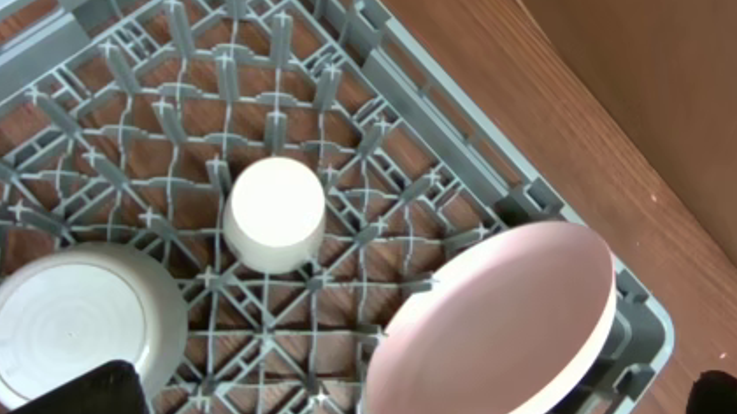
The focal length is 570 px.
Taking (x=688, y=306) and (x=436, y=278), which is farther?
(x=688, y=306)

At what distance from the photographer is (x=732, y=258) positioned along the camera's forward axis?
0.553 m

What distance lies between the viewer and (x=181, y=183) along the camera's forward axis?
450 millimetres

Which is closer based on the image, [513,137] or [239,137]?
[239,137]

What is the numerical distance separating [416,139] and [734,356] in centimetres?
38.2

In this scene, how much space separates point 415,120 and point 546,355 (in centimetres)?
23.9

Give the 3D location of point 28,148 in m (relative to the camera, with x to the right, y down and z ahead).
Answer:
(-0.251, -0.044, 0.442)

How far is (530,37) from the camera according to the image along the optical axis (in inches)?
21.80

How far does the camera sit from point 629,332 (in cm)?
44.7

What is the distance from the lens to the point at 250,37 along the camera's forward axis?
486 millimetres

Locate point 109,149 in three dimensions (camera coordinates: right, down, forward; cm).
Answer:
(-19.7, -4.4, 45.2)

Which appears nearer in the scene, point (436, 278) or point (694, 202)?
point (436, 278)

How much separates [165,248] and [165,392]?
0.341 feet

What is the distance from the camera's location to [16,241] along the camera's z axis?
0.430 m

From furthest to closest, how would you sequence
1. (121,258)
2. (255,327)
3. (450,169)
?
(450,169)
(255,327)
(121,258)

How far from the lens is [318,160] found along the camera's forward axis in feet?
1.565

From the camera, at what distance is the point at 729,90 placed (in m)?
0.439

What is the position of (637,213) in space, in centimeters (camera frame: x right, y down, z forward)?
(26.6, 0.6, 54.2)

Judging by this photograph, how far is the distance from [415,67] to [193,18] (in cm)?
19.1

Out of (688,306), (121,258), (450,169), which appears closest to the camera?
(121,258)

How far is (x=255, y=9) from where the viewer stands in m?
0.489

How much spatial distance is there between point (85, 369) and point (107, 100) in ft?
0.699

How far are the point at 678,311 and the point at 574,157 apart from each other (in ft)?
0.593
